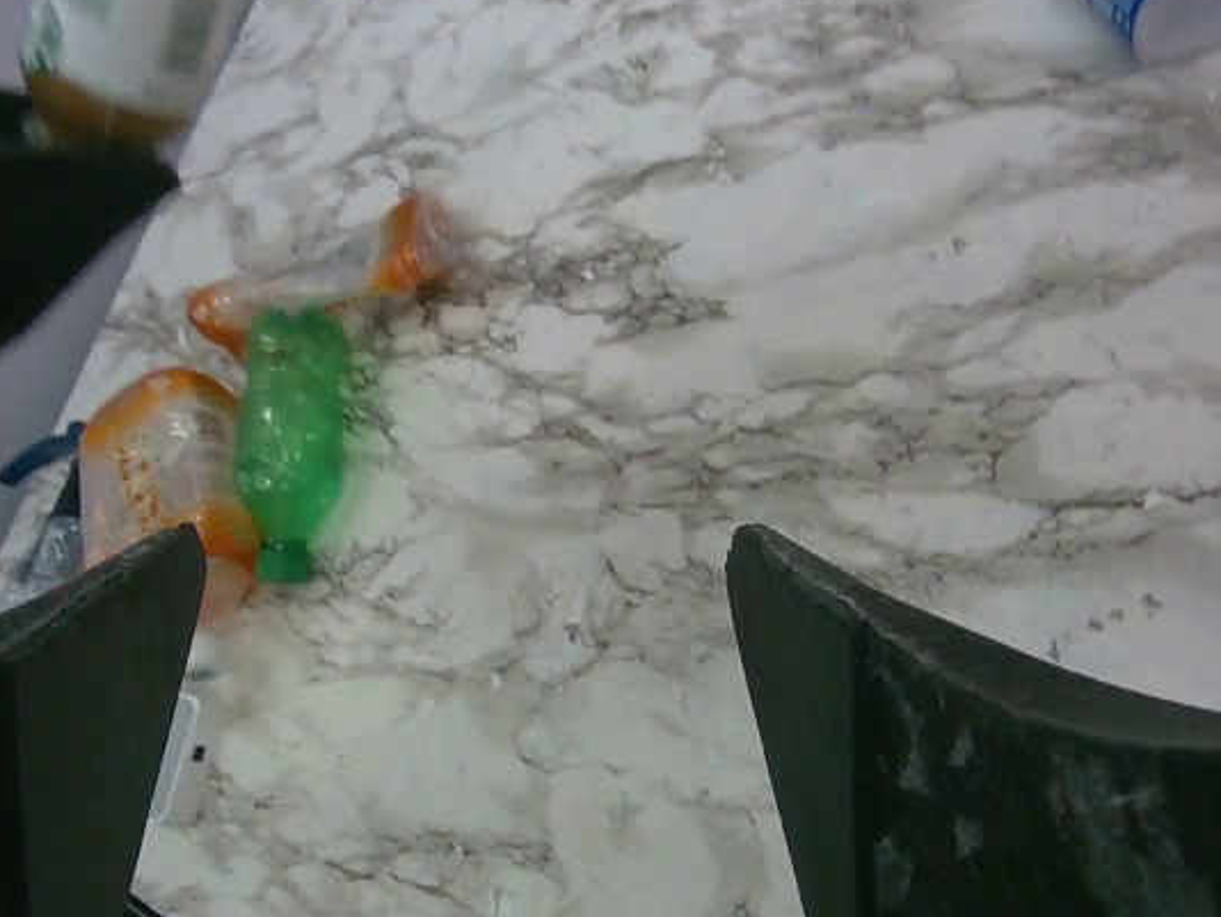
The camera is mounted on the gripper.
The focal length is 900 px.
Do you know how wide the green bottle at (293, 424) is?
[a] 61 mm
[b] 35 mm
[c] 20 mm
a
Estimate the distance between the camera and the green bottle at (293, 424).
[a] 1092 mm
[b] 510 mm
b
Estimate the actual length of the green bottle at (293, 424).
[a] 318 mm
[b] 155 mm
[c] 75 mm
b
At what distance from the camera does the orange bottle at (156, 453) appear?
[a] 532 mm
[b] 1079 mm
a
